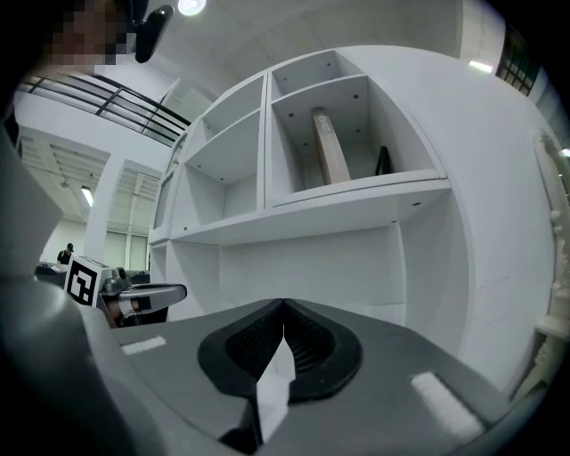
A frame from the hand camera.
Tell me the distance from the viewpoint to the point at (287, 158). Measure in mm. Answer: Approximately 325 mm
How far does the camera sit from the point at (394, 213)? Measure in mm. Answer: Approximately 225 mm
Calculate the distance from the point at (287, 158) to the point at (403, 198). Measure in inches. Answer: Approximately 10.8 in
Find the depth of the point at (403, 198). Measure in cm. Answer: Approximately 15.6 cm
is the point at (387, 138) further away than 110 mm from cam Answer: Yes
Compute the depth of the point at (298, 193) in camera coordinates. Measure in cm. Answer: Approximately 20.5 cm
